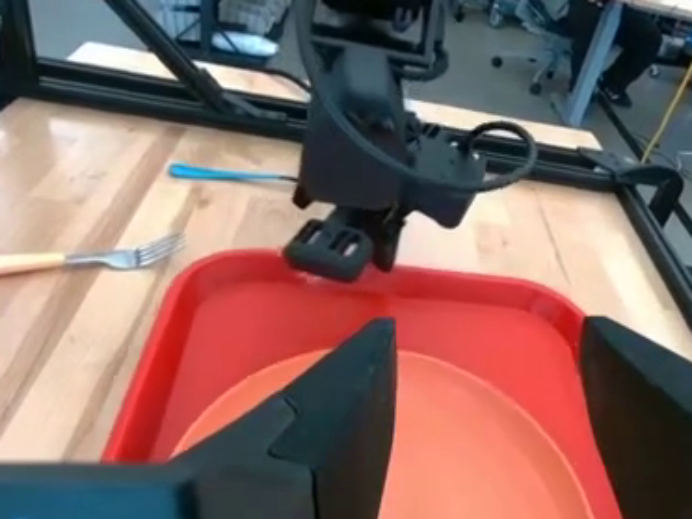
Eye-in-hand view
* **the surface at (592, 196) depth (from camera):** 73.0 centimeters
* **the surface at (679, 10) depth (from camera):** 232.9 centimeters
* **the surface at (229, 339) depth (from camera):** 46.8 centimeters
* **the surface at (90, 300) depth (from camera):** 48.7 centimeters
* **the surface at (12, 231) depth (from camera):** 53.9 centimeters
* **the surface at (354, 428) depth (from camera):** 7.3 centimeters
